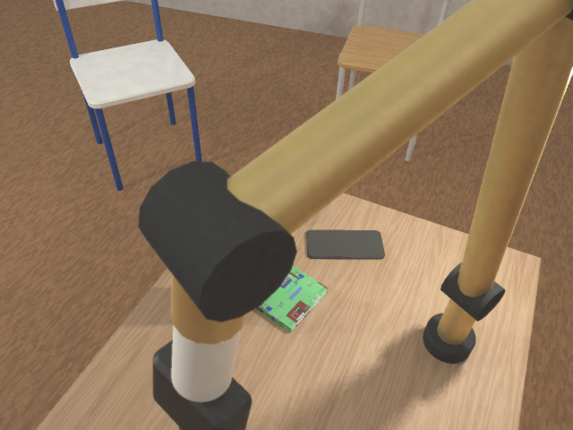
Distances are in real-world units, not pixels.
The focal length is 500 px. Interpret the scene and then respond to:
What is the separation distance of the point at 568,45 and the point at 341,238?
0.694m

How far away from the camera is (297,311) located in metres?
0.927

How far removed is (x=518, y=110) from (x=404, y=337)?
1.785 feet

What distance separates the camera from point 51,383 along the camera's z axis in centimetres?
161.3

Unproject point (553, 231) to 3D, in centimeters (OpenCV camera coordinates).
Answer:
(115.5, 7.2, 216.6)

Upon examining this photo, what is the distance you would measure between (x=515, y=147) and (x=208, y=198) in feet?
1.190

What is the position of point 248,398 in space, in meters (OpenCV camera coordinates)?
(-0.029, 0.141, 0.387)

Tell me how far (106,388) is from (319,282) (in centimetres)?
42.0

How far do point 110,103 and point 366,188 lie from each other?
116.3 centimetres

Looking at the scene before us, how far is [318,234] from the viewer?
3.520 ft

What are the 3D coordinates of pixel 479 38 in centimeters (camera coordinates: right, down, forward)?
(12.6, -11.5, 32.6)

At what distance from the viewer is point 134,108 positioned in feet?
8.914

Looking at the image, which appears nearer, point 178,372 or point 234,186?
point 234,186

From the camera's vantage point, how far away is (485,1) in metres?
0.339

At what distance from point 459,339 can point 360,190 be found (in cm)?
149.6

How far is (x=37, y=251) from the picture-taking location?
6.552 feet

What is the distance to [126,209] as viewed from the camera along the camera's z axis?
2179 millimetres

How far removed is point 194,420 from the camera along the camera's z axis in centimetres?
38.9

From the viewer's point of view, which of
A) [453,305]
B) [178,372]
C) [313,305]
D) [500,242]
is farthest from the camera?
[313,305]

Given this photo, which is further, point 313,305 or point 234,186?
point 313,305

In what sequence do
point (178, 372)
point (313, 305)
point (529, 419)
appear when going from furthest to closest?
point (529, 419), point (313, 305), point (178, 372)

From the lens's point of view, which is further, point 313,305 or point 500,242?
point 313,305

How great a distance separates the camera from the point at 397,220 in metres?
1.121
